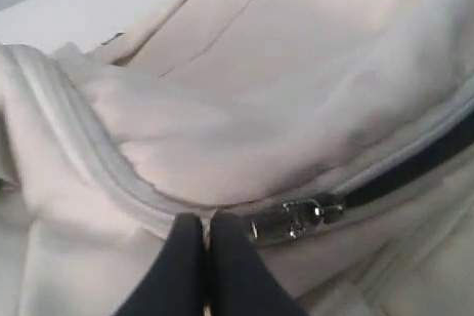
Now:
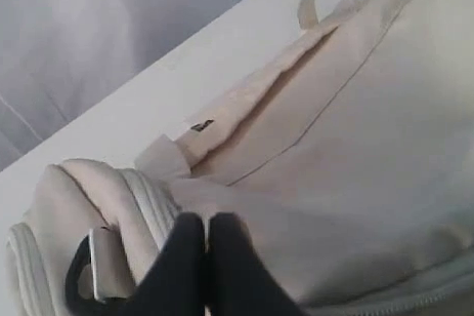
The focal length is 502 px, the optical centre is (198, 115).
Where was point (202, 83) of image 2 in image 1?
[122, 12]
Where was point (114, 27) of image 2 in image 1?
out of view
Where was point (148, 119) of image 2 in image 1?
[59, 40]
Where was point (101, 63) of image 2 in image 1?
out of view
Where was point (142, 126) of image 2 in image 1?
[51, 46]
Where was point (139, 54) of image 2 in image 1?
out of view
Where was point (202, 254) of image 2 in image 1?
on the gripper
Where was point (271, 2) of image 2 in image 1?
out of view
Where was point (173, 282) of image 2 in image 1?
on the gripper
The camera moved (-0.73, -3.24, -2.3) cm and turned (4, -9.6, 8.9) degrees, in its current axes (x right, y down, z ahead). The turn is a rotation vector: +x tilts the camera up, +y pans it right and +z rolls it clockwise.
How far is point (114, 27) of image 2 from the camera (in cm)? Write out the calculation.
Same point in image 1: out of view, so can't triangulate
Estimated depth ~ 66.7 cm
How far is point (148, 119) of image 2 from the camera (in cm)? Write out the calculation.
Same point in image 1: (59, 40)
Lens distortion: small
With the camera's turn undone = (59, 40) rotated by (-4, 9.6, -8.9) degrees = (140, 92)
Shift in y = 92 - 119 = -27 px
Pixels from centre = 92 - 115 = -23 px
Depth = (focal length * move down - pixels from centre * move ahead) / shift = (502 * (-3.24) - (-23) * (-2.3)) / (-27) = (-1626.48 - 52.9) / (-27) = -1679.38 / (-27) = 62.2 cm
